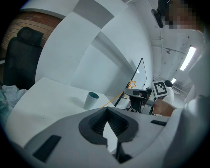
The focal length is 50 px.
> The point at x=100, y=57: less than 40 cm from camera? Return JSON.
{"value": false}
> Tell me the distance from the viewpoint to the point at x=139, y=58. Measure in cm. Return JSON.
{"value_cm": 103.4}
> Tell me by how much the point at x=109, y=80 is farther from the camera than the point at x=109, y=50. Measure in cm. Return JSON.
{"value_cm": 25.3}
